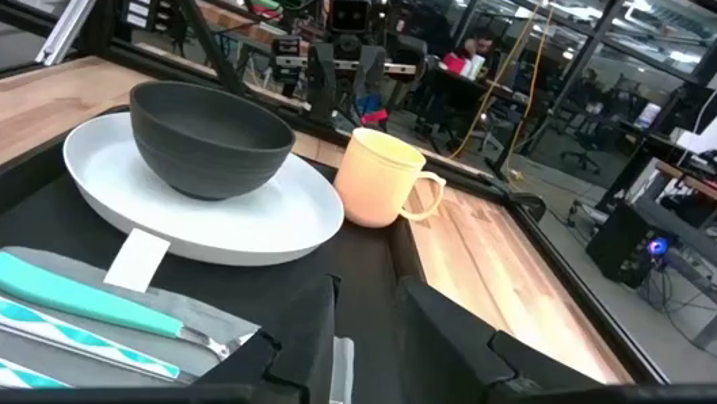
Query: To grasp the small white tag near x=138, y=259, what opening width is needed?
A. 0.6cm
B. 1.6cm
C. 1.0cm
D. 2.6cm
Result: D
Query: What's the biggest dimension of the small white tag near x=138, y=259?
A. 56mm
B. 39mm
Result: B
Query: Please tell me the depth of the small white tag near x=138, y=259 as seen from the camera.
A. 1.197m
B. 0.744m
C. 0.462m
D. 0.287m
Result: D
